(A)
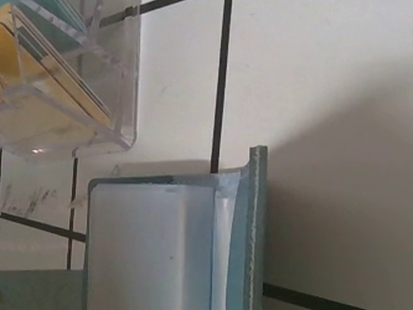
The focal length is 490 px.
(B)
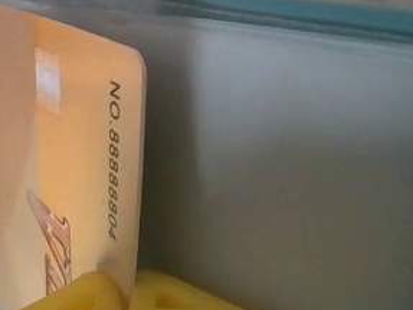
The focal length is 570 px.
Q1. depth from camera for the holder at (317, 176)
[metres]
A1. 0.069 meters.

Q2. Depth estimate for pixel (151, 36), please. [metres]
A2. 0.081 meters.

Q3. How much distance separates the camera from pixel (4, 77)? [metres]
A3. 0.103 meters.

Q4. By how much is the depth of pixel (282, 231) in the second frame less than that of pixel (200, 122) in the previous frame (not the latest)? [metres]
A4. 0.101 meters.

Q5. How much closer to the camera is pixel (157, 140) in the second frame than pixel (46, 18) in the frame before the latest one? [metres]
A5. 0.104 meters.

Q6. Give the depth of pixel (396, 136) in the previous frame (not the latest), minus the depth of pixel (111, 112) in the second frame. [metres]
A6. 0.041 meters.

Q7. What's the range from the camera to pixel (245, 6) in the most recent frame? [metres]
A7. 0.073 meters.

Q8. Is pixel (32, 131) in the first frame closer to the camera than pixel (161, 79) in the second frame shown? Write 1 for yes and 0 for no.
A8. 0

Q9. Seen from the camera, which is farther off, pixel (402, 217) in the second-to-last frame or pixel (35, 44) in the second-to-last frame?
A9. Pixel (35, 44) in the second-to-last frame.

